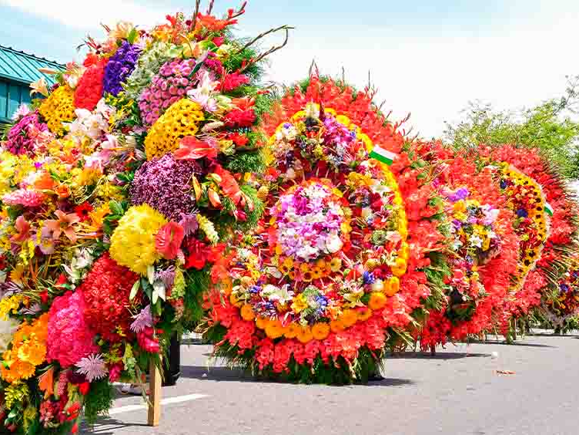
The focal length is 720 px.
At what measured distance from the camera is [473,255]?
10.6 meters

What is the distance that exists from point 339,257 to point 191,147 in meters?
3.86

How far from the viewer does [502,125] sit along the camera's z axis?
1070 inches

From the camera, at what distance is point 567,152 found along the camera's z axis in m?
27.7

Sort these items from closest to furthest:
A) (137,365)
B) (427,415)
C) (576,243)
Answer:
1. (137,365)
2. (427,415)
3. (576,243)

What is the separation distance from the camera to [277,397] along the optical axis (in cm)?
698

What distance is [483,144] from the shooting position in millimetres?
13898

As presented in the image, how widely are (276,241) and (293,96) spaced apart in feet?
6.22

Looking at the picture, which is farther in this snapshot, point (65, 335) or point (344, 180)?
point (344, 180)

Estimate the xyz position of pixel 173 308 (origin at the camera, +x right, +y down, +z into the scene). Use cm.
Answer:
(-68, 53, 423)

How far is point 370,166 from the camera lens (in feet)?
26.3

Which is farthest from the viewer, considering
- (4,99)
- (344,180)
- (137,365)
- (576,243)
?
(4,99)

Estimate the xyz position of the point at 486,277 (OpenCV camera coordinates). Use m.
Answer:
(2.96, 0.90, 10.84)

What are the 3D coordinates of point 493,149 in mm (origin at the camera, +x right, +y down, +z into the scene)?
(3890, -1302, 13764)

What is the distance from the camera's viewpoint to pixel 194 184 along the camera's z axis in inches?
162

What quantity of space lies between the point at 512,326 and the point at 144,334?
1084cm

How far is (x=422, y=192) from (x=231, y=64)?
4011 mm

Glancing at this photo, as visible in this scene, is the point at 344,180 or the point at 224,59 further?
the point at 344,180

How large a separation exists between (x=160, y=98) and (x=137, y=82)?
27cm

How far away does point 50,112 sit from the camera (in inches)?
213

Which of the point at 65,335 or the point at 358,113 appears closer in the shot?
the point at 65,335

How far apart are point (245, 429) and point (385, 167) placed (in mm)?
3674

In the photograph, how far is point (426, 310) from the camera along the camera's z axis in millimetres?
8101
